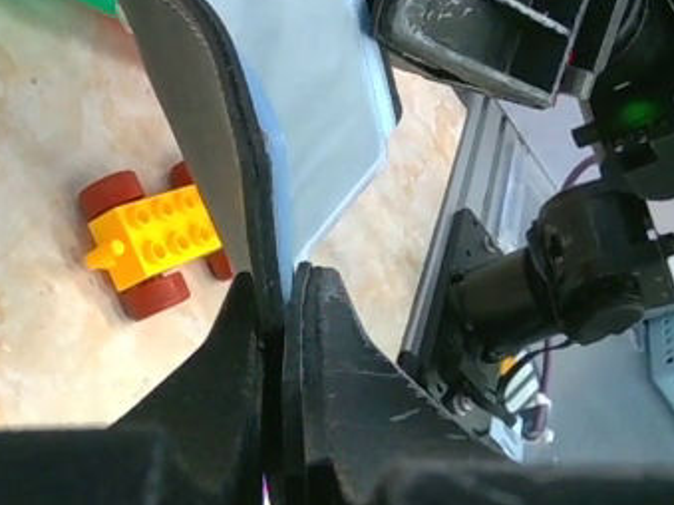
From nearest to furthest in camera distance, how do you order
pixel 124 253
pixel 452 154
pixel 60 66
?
pixel 124 253, pixel 60 66, pixel 452 154

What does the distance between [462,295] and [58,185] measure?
1.024ft

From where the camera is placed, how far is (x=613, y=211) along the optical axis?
526 mm

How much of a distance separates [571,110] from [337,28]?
696mm

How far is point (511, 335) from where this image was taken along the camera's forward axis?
583mm

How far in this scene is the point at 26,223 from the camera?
0.34 metres

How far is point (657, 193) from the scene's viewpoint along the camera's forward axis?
406mm

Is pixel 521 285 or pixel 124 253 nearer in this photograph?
pixel 124 253

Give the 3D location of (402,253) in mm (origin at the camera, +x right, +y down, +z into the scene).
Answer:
(44, 0, 595)

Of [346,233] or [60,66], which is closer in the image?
[60,66]

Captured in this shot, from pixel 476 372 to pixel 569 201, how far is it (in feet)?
0.42

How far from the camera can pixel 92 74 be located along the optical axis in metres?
0.41

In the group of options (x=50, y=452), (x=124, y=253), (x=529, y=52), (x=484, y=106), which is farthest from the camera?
(x=484, y=106)

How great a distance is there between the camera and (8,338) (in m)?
0.32

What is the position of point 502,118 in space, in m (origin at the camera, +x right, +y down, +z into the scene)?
(0.162, -0.134, 0.851)

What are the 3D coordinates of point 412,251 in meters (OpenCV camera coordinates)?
(0.052, -0.002, 0.605)

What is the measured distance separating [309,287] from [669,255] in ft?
1.37

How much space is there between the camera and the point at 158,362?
0.38 meters

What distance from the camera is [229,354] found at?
105 mm

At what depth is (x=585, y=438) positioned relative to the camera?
0.72 meters

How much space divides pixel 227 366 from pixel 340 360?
0.044ft

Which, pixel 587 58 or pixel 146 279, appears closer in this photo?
pixel 587 58

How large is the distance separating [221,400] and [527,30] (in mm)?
211
